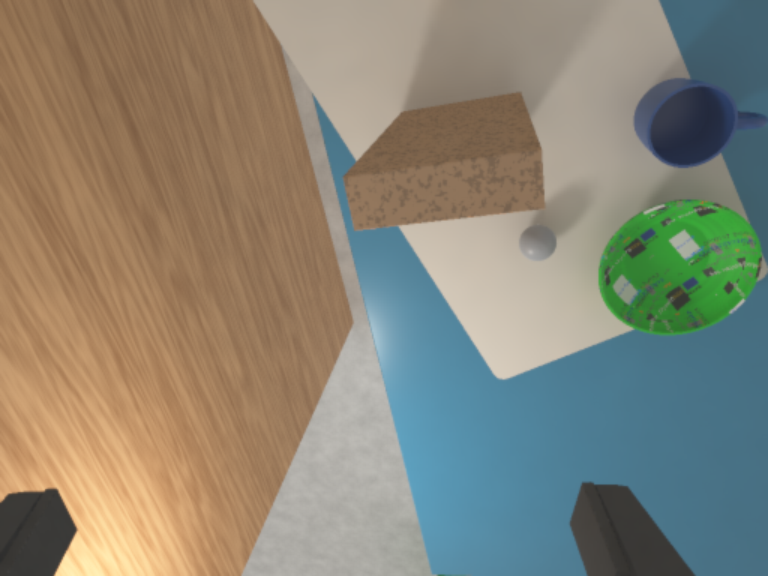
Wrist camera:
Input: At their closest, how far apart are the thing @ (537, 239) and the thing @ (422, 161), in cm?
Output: 10.0 cm.
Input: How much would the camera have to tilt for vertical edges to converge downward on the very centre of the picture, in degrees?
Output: 29°.
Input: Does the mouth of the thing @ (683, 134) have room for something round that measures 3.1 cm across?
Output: Yes.
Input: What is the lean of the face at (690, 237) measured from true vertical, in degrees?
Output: 90°.
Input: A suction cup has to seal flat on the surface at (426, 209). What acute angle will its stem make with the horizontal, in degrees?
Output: 90°.
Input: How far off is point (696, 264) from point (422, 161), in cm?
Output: 39.9 cm.
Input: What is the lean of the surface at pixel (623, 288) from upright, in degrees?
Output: 51°.
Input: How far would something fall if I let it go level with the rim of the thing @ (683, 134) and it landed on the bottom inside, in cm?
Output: 5.9 cm.
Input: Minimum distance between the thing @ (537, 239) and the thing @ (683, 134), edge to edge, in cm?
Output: 11.9 cm.
